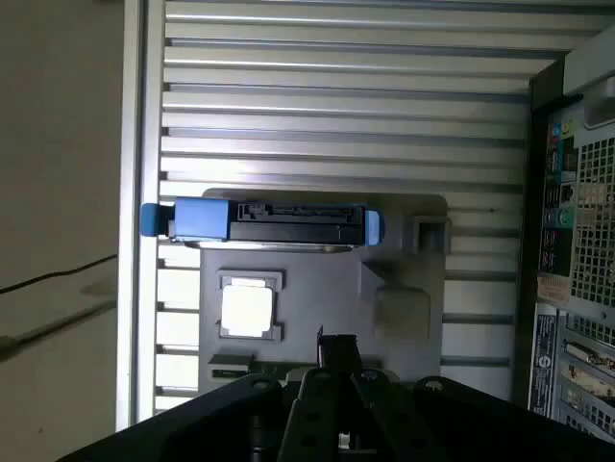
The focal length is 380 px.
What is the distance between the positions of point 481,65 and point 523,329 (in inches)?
9.25

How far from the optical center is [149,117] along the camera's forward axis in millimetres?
343

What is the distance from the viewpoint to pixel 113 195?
46.61 inches

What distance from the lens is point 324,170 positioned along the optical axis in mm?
339

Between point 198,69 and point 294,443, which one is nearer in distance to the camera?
point 294,443

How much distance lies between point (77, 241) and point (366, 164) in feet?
3.79

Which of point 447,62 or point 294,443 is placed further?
point 447,62

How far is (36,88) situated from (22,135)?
0.15m

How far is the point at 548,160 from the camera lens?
12.19 inches

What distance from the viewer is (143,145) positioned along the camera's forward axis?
0.35m

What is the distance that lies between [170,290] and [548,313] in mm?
320

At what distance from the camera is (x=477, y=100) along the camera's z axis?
1.101 feet

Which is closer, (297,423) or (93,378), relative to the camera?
(297,423)

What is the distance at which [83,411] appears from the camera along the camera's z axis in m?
1.22

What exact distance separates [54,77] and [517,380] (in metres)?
1.45

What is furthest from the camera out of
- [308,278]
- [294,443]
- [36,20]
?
[36,20]

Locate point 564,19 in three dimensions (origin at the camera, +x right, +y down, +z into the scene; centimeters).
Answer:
(22.7, -19.1, 33.2)

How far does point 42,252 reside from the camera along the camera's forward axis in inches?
46.92

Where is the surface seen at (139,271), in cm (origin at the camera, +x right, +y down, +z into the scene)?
(-15.3, 3.2, 34.6)

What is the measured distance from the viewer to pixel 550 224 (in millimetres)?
303

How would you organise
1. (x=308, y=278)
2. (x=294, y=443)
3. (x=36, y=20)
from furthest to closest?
(x=36, y=20) → (x=308, y=278) → (x=294, y=443)

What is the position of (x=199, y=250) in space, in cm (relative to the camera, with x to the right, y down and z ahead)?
(-9.6, 1.3, 34.1)

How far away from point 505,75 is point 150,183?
0.33 metres
